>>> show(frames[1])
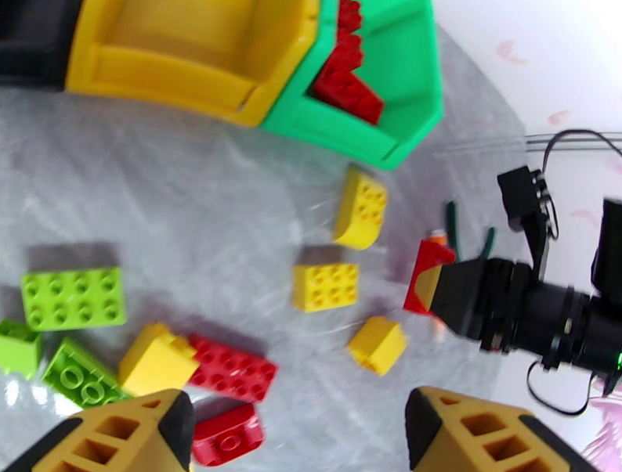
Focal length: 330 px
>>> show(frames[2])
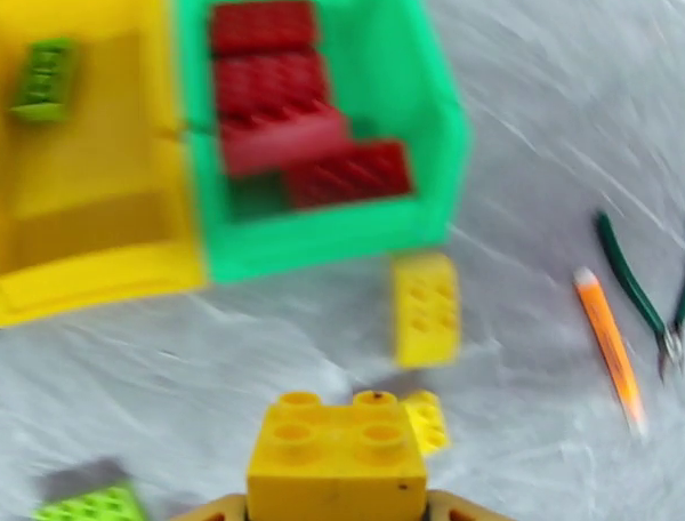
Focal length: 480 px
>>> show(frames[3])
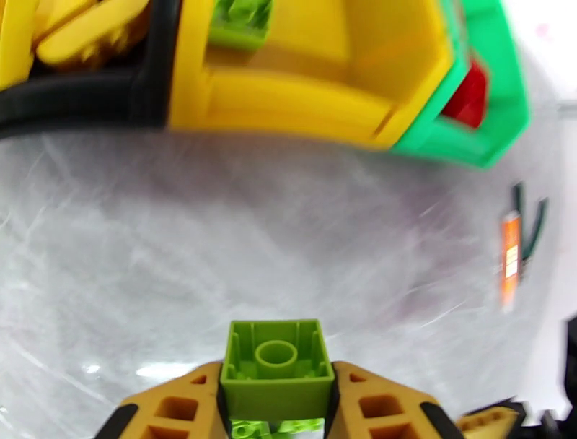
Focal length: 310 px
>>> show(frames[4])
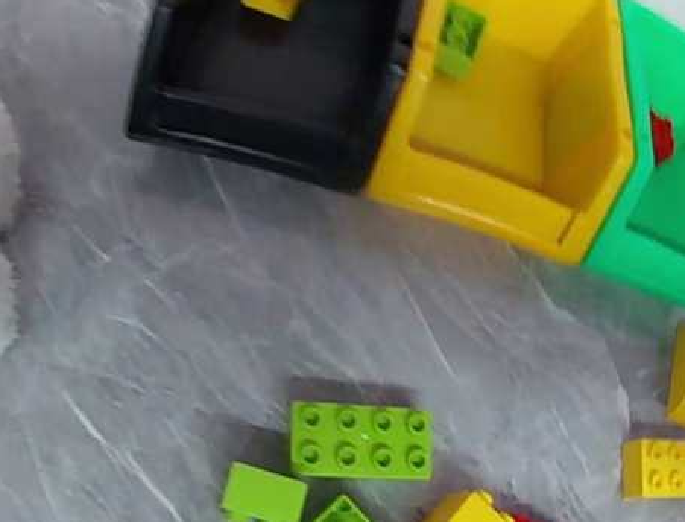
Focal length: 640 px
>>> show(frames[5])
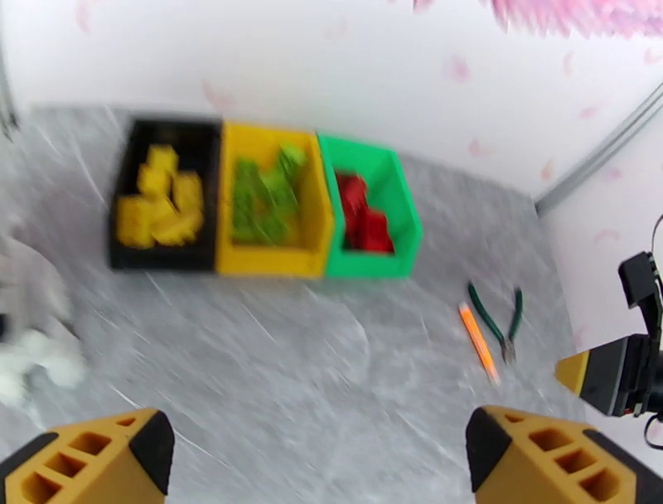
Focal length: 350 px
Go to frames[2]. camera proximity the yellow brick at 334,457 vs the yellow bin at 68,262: The yellow brick.
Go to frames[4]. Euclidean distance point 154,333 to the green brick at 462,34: 25 centimetres.
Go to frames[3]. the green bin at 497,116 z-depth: 18 centimetres.
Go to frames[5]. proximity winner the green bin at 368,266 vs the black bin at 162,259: The black bin.
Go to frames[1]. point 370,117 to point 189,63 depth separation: 11 centimetres.
